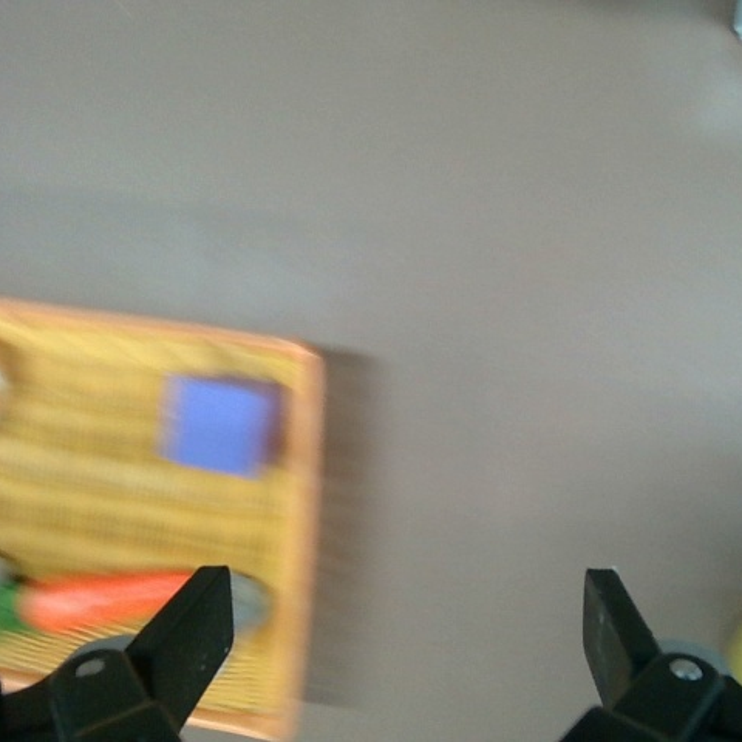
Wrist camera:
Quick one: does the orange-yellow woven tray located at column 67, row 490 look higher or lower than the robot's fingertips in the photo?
Higher.
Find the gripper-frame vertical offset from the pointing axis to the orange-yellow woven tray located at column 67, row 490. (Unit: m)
Down: 0.057 m.
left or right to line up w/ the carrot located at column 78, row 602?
Left.
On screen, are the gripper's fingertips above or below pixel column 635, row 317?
Below.
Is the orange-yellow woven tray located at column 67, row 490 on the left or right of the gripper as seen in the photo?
Left.
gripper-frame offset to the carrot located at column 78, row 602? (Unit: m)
Left: 0.273 m, then down: 0.136 m, then forward: 0.281 m.
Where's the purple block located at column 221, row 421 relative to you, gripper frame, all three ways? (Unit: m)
Left: 0.142 m, then up: 0.011 m, then forward: 0.243 m.
